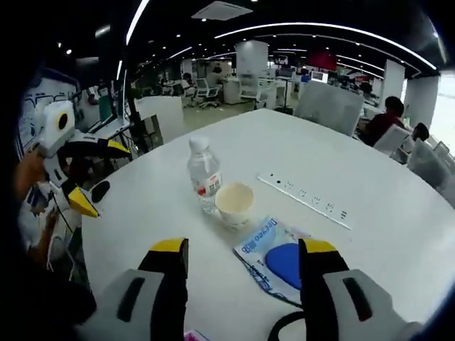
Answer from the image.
need width of the paper cup
Measure in inches. Digits only.
=> 2.5
need width of the bottle
Measure in inches. Digits only.
=> 2.3
Which has the lower depth value, the bottle or the white power strip?
=> bottle
Please estimate how far the paper cup at <234, 198> lies from the bottle at <202, 163>. Measure in inches. Digits only.
=> 3.4
